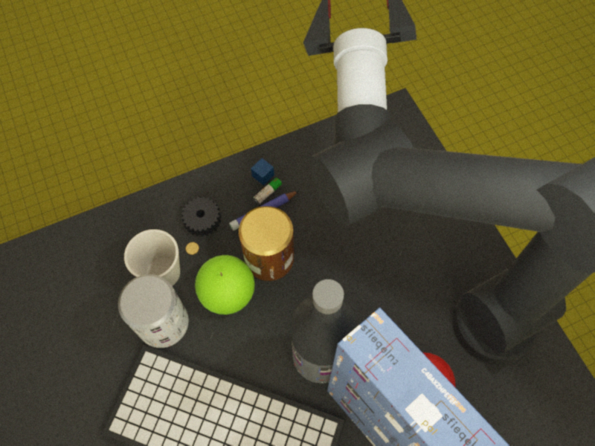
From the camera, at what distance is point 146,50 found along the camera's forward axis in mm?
1904

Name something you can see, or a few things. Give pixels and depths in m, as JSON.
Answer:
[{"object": "battery", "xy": [267, 190], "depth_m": 0.964}, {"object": "block", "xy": [262, 172], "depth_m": 0.964}, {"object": "can", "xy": [153, 311], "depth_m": 0.783}, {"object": "gear", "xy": [202, 222], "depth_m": 0.933}]

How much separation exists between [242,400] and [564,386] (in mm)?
445

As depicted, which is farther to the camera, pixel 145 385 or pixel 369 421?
pixel 145 385

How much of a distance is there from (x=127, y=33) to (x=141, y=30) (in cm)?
4.5

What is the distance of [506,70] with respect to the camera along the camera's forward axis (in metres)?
1.86

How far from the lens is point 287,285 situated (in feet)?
2.99

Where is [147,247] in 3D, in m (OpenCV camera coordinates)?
(-0.219, 0.036, 0.895)

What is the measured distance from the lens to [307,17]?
1.96 metres

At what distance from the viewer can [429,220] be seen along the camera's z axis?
95.5cm

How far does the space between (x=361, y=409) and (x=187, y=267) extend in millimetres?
354

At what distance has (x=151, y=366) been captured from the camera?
84.6 cm

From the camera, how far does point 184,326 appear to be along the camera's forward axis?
86.6 cm

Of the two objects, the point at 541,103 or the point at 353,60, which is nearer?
the point at 353,60

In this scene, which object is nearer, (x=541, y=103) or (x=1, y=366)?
(x=1, y=366)

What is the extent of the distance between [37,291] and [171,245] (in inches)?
8.61

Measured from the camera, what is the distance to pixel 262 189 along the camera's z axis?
0.98 m

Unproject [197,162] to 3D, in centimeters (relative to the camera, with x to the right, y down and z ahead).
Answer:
(-28.4, -17.2, 173.3)
